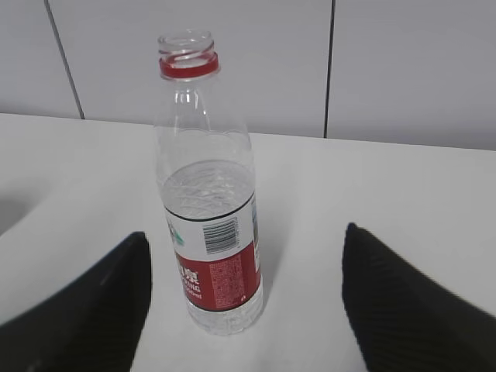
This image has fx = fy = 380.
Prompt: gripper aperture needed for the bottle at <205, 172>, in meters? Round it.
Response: 0.06 meters

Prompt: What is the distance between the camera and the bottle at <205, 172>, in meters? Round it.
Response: 0.22 meters

